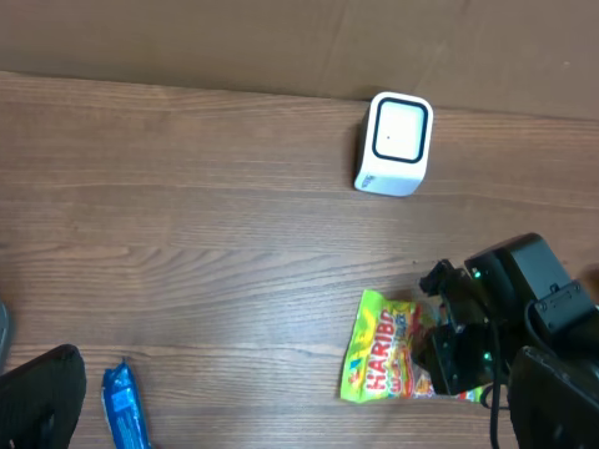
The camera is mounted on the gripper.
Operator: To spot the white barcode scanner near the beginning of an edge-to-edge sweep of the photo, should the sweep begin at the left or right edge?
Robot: right
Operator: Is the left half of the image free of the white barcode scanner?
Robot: yes
